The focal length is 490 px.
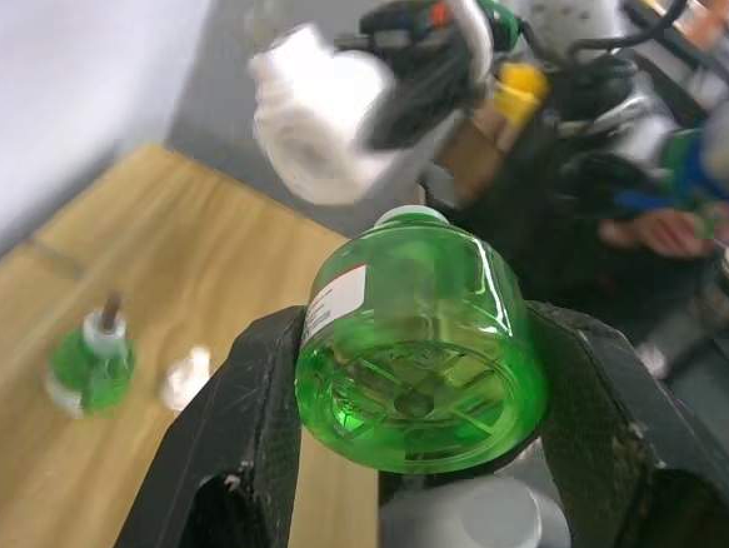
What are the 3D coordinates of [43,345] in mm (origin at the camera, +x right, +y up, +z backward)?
(-206, -46, -318)

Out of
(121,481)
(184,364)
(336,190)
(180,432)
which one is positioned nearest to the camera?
(180,432)

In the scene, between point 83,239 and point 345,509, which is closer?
point 345,509

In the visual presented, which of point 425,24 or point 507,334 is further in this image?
point 425,24

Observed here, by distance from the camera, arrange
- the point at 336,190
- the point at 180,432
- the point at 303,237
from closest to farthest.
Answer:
the point at 180,432
the point at 336,190
the point at 303,237

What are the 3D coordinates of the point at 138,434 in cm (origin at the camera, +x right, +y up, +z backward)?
(-13.8, -9.8, -30.0)

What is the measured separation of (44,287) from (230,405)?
0.355m

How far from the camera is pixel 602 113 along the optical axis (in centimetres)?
32.5

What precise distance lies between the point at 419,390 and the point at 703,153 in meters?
0.312

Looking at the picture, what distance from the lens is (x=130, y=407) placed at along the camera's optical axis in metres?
0.311

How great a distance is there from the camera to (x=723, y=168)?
29.3 centimetres

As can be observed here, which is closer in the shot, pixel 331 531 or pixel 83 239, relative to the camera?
pixel 331 531

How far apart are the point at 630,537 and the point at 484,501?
1.248ft

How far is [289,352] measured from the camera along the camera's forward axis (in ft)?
0.270

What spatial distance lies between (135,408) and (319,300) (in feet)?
0.900

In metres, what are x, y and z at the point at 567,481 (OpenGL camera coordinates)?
(0.031, -0.032, -0.075)

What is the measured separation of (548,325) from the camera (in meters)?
0.081

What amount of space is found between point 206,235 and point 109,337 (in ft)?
0.728

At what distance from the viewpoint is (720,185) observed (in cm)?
30.2

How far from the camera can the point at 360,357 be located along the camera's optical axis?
0.078 meters

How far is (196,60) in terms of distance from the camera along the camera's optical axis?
27.69 inches

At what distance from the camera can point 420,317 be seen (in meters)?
0.075
